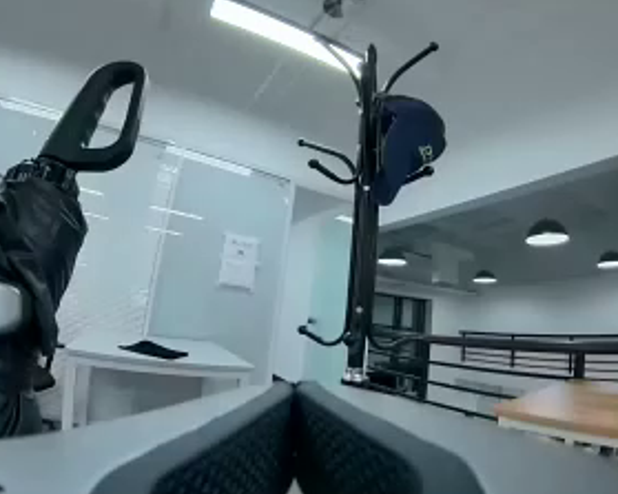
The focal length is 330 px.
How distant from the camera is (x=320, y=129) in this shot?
3.628 meters

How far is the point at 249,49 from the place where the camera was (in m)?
2.996

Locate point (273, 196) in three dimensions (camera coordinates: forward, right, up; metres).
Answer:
(3.222, -0.346, 0.496)

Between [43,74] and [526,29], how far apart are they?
428.0 cm

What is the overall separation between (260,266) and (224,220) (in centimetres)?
53.7

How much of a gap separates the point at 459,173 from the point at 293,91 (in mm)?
1846

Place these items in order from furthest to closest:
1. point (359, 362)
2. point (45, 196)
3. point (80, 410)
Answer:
1. point (80, 410)
2. point (359, 362)
3. point (45, 196)

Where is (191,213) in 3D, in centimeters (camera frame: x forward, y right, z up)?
(285.3, -104.4, 28.6)

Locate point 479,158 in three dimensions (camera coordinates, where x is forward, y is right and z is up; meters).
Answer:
(2.777, 1.549, 0.775)

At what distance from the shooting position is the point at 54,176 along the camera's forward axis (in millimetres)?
176

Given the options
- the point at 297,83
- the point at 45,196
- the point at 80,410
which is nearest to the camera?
the point at 45,196

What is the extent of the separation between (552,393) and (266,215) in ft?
8.526

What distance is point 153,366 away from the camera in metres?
1.644

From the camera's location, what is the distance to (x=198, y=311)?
9.044ft

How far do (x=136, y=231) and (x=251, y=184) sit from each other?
1148 mm

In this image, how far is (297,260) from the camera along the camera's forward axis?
3.834 m

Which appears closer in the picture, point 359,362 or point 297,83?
point 359,362

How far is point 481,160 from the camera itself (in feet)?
9.041

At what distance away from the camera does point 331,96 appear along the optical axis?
10.667ft

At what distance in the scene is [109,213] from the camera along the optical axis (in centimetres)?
254.4

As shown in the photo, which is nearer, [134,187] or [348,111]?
[134,187]

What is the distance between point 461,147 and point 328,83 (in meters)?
1.443

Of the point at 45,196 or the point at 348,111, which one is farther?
the point at 348,111
